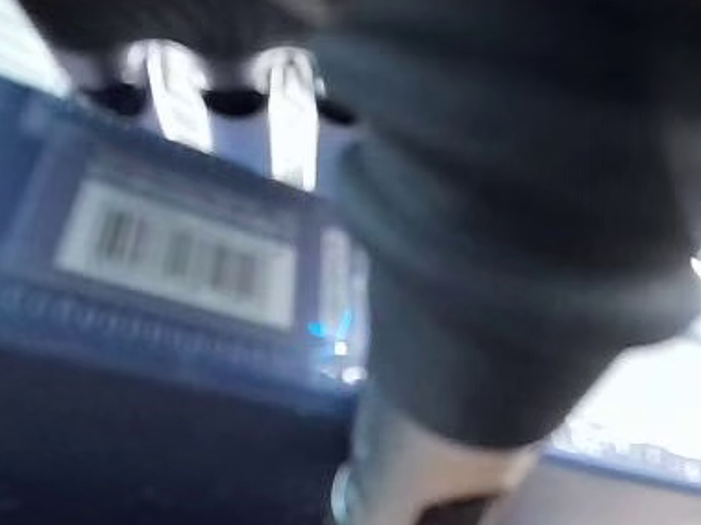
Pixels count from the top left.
- Depth reading at the printed label at column 172, row 257? Roughly is fine.
- Somewhere near 83 millimetres.
- Work out how far point column 402, row 470 is from the camera's viewpoint. Roughly is fine.
- Roughly 76 millimetres.
- Point column 676, row 350 is further than point column 265, row 58 by how much? Roughly is fine.
- 67 millimetres more distance.
- What's the straight distance from the printed label at column 172, row 257 over to point column 23, row 315? Roughly is fine.
- I get 21 millimetres.
- What's the z-distance of point column 411, row 0 from the camera? Roughly is fine.
- About 50 millimetres.
- Distance, point column 676, row 350 to point column 526, row 483? Roughly is fine.
- approx 56 millimetres
- distance point column 265, row 58 and point column 402, row 470
Roughly is fine.
- Just about 56 millimetres.
- What's the depth of point column 23, row 315 in this frame? Roughly is fine.
- 71 millimetres from the camera.
